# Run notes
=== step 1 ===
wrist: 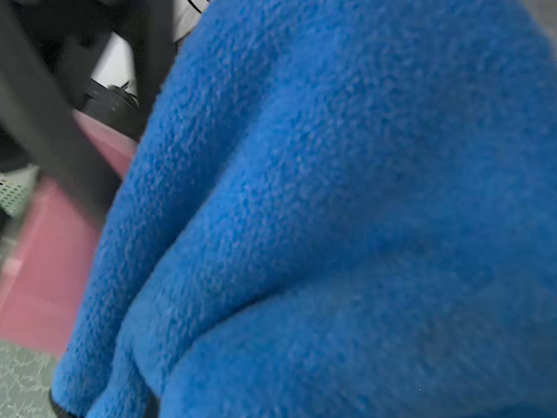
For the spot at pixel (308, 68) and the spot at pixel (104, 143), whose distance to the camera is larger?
spot at pixel (104, 143)

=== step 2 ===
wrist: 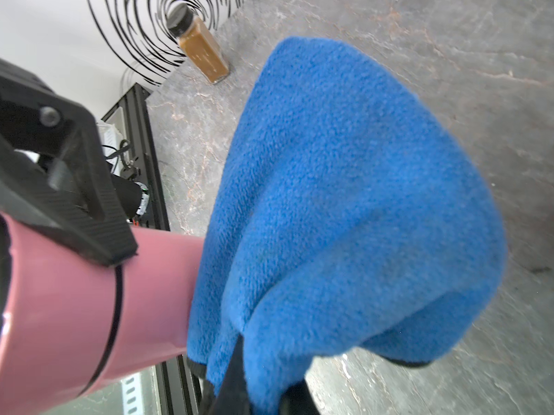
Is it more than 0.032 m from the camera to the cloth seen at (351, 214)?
yes

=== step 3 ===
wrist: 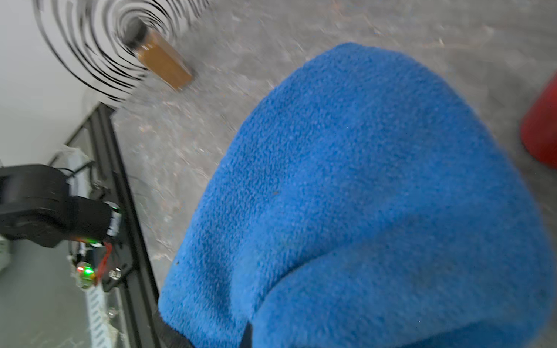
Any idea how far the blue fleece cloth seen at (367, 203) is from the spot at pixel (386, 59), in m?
0.047

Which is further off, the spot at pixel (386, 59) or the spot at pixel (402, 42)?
spot at pixel (402, 42)

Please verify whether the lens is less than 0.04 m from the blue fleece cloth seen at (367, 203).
no

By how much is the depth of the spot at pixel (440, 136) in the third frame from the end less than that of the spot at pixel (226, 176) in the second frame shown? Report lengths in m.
0.029

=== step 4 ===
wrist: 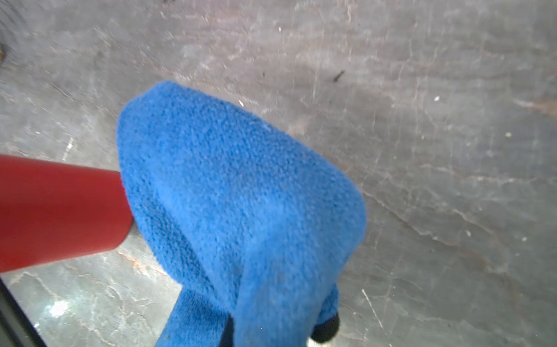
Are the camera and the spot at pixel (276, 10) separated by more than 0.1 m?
yes

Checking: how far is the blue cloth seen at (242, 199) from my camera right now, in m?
0.065

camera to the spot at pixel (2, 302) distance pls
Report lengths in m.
0.224

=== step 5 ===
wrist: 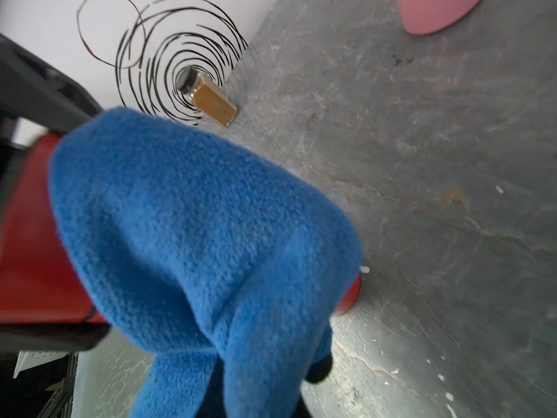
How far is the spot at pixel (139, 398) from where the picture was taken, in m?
0.095

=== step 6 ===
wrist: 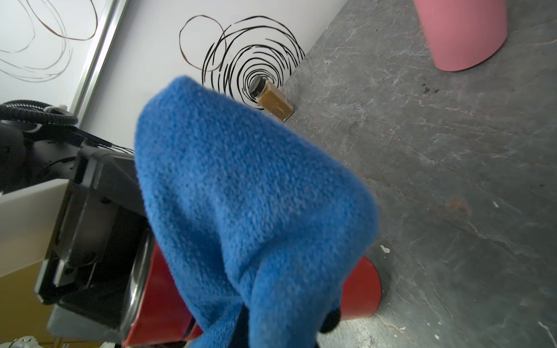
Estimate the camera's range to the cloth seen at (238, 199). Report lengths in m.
0.056

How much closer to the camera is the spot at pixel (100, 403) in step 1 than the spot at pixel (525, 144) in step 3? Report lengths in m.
0.117

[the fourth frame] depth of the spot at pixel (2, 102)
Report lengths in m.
0.273

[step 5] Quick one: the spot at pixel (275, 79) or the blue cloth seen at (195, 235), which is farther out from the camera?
spot at pixel (275, 79)

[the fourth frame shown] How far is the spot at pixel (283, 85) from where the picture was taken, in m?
0.197

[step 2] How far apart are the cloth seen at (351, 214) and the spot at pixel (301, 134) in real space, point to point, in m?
0.032

